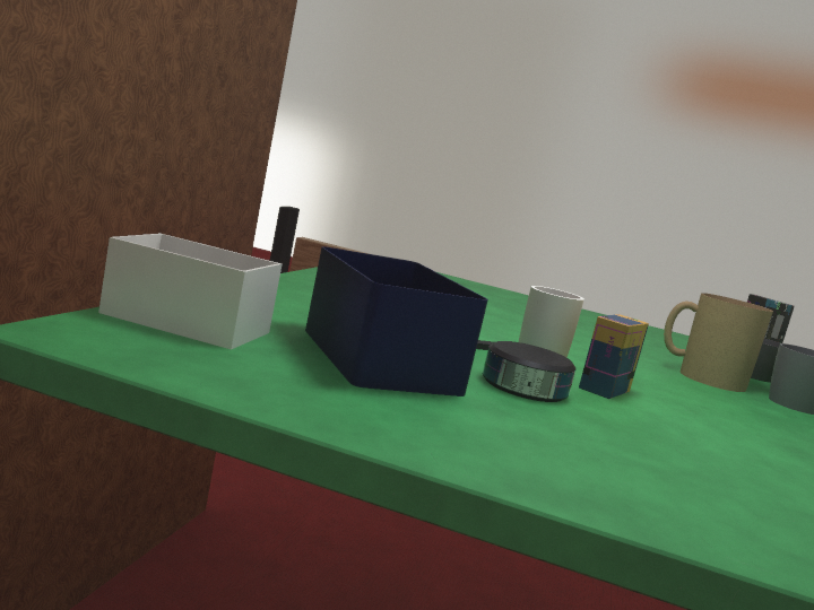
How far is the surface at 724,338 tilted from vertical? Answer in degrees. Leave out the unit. 1
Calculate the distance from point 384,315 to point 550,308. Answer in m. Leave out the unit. 0.25
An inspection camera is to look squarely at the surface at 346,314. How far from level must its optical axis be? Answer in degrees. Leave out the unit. 0
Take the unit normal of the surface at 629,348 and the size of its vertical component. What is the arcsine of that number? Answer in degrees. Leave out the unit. 1
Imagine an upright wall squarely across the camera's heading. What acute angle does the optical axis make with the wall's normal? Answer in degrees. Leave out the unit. 10
